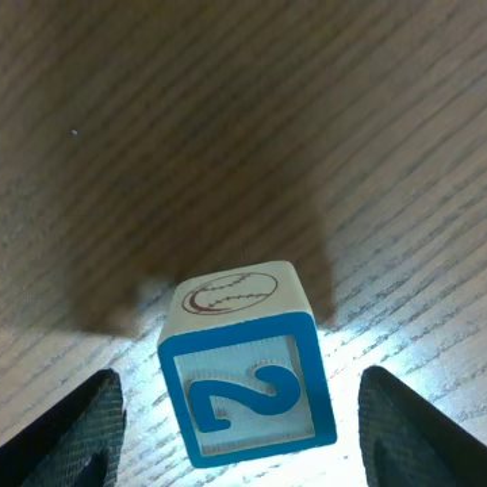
Depth reading at the block at (237, 340) in centimetres?

The range from the camera to the block at (237, 340) is 7.8 centimeters.

